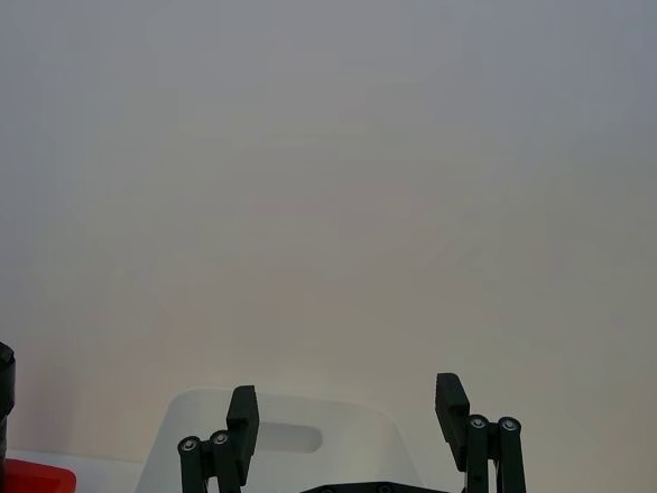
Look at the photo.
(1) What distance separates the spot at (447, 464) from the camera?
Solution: It's about 45.7cm away.
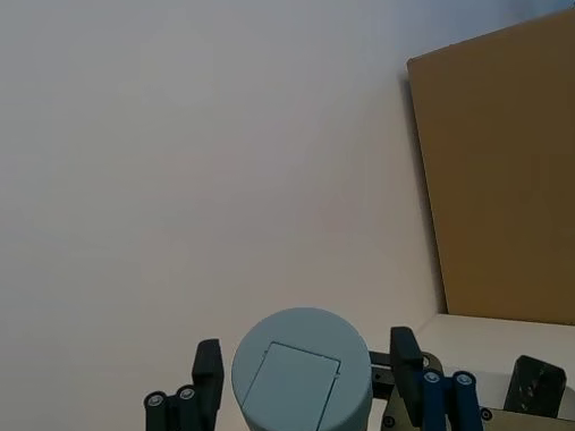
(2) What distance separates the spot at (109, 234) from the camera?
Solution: It's about 43.2cm away.
